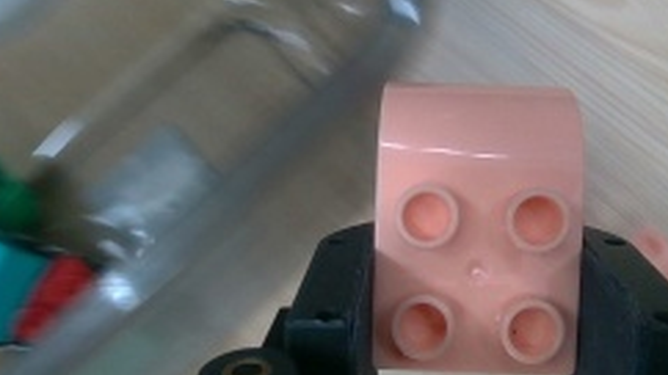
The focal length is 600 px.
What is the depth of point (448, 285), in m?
0.10
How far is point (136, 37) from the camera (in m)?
0.29
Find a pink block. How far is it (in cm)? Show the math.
Location: (478, 197)
Opposite edges: (375, 227), (579, 233)
Span in pixels = √((579 - 375)² + (233 - 227)²) = 204 px
Physical span ≈ 3.4 cm
Depth = focal length · physical span / span in pixels = 600 · 3.4 / 204 = 10.0 cm
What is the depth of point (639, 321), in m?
0.08
